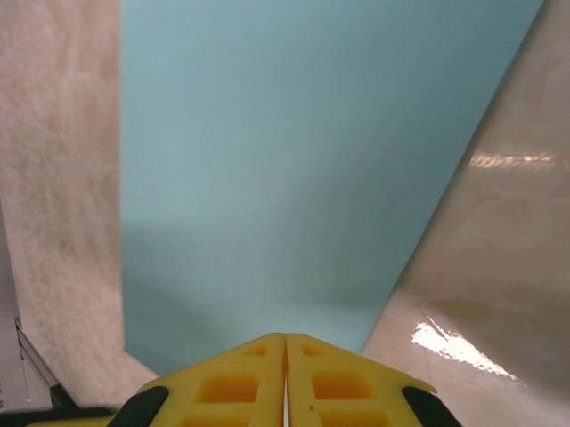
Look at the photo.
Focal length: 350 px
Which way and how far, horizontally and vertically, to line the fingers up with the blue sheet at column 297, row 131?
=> Right by 0.4cm, up by 4.6cm.
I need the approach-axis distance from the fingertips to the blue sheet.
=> 5.5cm.
